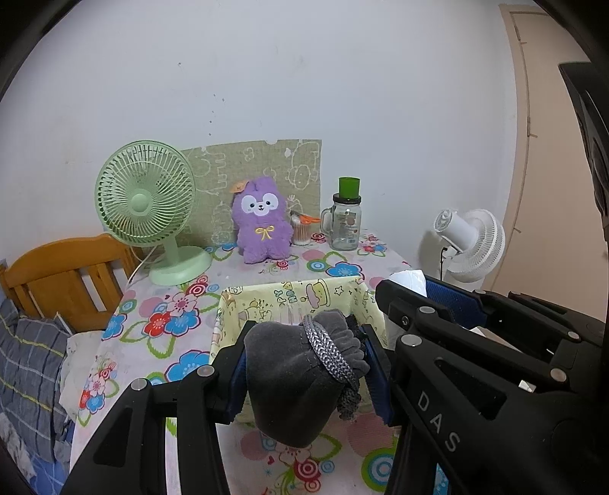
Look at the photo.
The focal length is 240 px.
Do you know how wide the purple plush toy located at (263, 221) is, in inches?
4.9 in
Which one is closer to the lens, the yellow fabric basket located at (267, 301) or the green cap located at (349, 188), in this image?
The yellow fabric basket
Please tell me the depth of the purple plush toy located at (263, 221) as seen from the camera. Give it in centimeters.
53.1 cm
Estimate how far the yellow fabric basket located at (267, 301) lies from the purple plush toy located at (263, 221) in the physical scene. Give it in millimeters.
269 mm
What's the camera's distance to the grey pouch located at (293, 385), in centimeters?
7.7 cm
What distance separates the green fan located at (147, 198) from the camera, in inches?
12.9 in
